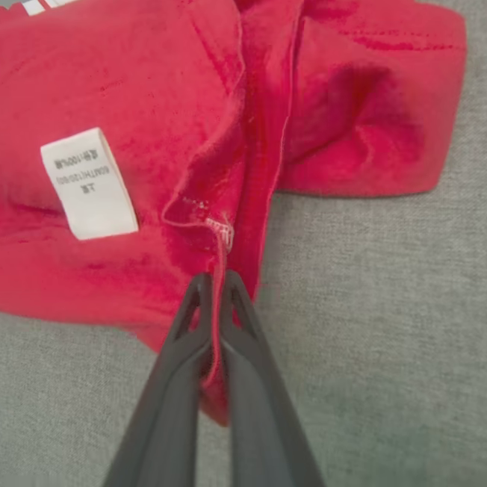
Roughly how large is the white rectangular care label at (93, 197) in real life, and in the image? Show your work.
Real size ≈ 3.7 cm
Edges: (69, 137), (109, 235)
Size in pixels = √((109 - 69)² + (235 - 137)²) = 106 px
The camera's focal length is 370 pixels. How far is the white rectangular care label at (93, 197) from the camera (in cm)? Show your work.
Distance = focal length × real size / size in pixels = 370 × 3.7 / 106 = 12.9 cm
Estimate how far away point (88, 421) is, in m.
0.144
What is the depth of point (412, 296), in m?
0.109
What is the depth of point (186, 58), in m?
0.124
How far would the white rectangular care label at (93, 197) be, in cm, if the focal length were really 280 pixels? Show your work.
Distance = focal length × real size / size in pixels = 280 × 3.7 / 106 = 9.8 cm
